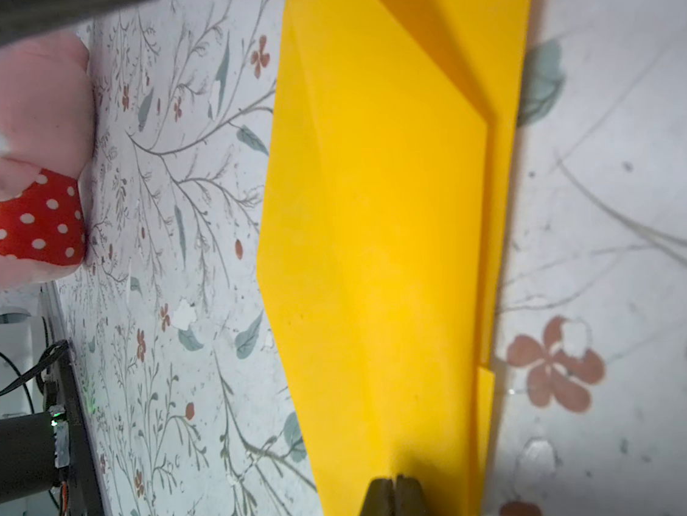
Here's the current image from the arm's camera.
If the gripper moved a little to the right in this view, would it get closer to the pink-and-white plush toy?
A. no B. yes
A. no
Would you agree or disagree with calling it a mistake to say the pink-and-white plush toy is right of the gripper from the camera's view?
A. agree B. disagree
A. agree
